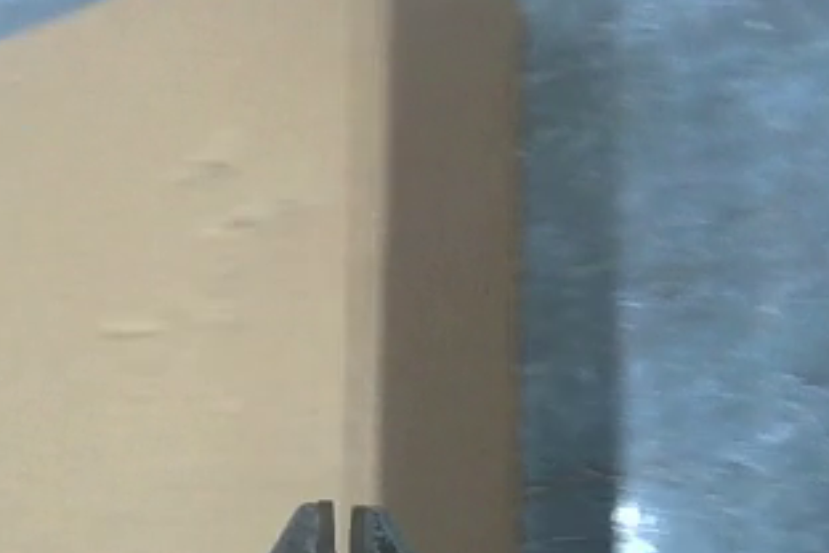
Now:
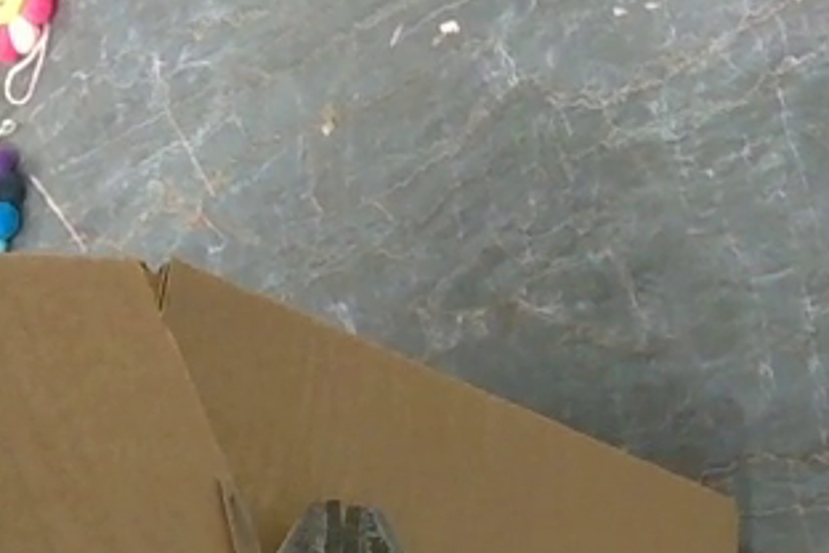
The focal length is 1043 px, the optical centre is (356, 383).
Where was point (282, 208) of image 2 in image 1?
hidden
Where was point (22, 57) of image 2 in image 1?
out of view
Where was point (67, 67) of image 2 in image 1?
out of view
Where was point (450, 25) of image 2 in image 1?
out of view
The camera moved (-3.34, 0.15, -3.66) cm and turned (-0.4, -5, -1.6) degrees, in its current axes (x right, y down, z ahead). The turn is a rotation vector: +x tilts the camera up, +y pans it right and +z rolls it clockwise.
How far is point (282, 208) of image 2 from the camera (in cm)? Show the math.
Same point in image 1: hidden, so can't triangulate
Depth ≈ 39.6 cm
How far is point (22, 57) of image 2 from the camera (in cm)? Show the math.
Same point in image 1: out of view, so can't triangulate
Depth ≈ 53.3 cm
